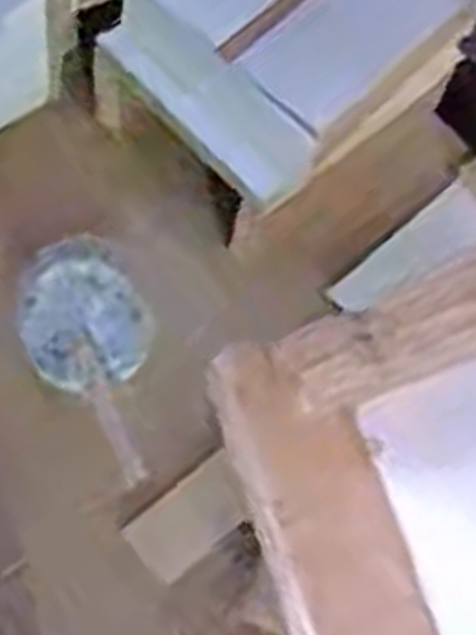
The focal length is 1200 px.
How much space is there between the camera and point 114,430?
71.7cm

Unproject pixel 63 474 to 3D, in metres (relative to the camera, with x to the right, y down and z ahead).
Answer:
(-0.109, 0.097, 0.750)

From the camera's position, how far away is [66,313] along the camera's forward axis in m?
0.771

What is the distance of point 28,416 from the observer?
0.759 m

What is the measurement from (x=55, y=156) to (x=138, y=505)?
23.6cm

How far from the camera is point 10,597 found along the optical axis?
2.379ft

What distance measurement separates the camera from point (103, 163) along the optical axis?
2.603 feet

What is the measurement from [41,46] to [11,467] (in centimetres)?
26.6

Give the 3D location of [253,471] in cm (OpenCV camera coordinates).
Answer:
(0.3, 2.9, 23.4)

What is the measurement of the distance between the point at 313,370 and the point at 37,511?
0.513m

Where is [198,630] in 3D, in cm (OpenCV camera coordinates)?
(-2.4, 18.0, 72.3)

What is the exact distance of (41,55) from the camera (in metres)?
0.754

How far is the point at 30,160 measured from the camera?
2.607 ft

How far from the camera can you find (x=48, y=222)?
0.785 m

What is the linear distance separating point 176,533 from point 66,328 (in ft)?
0.472

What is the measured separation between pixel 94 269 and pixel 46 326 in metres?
0.048

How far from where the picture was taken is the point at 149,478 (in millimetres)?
747

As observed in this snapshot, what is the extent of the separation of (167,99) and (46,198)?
0.368ft
